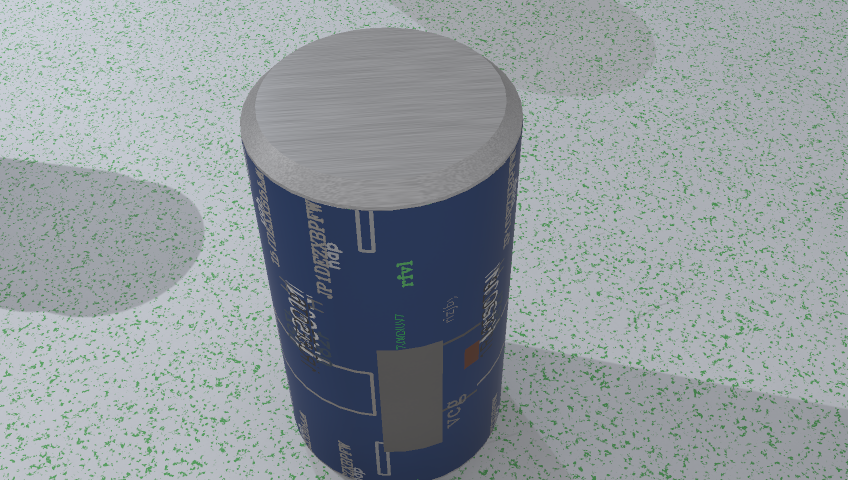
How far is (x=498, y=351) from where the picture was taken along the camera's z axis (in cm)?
26.2

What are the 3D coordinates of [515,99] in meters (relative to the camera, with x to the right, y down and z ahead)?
(0.021, -0.033, 0.220)

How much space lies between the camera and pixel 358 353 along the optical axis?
233 millimetres

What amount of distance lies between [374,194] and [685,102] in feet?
0.840

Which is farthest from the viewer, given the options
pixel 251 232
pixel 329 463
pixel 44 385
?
pixel 251 232

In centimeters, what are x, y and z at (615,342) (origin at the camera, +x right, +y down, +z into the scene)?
(6.5, 3.5, 32.0)

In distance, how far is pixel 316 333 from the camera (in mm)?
234

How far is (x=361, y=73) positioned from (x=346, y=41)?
14 millimetres

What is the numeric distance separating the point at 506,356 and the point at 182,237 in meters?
0.133

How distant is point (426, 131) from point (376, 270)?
1.30 inches

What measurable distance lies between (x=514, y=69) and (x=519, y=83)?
1.1 centimetres

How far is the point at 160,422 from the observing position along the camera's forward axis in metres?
0.299

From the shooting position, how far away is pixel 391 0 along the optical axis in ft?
1.561

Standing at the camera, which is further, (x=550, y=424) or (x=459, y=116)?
(x=550, y=424)

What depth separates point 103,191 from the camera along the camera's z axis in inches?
14.84

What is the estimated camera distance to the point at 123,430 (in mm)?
298

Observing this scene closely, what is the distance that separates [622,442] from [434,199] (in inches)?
5.22

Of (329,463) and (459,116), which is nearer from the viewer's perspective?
(459,116)

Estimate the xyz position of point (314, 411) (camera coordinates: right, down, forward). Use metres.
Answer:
(-0.031, 0.048, 0.264)

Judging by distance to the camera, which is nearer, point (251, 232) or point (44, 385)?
point (44, 385)

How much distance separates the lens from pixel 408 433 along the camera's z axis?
0.846ft

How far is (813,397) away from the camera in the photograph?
0.996 feet

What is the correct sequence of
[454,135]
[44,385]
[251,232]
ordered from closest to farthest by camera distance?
[454,135] → [44,385] → [251,232]
